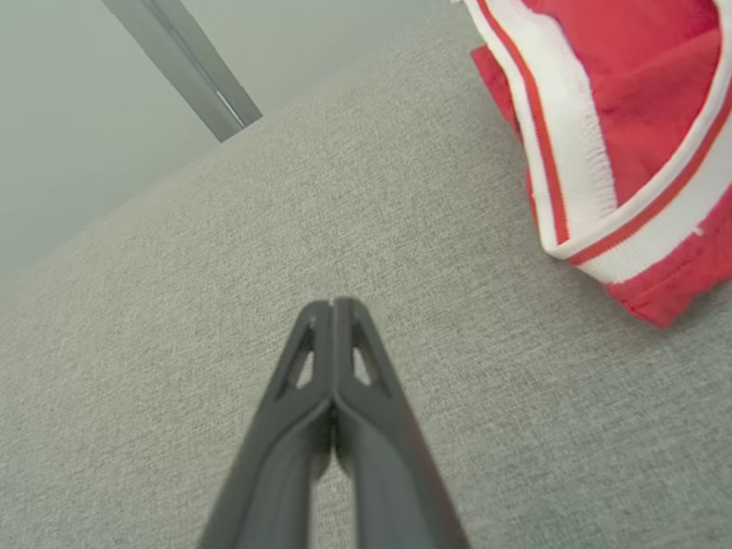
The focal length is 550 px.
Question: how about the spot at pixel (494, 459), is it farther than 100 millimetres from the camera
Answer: yes

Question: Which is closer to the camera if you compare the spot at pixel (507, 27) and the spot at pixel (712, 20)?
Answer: That would be the spot at pixel (712, 20).

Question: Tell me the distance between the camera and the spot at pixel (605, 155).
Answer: I'd say 161 millimetres.

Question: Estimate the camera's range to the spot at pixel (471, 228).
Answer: 221 millimetres or so.

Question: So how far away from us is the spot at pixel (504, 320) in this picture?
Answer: Roughly 190 millimetres.

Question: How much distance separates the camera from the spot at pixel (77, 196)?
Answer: Looks like 736 millimetres.

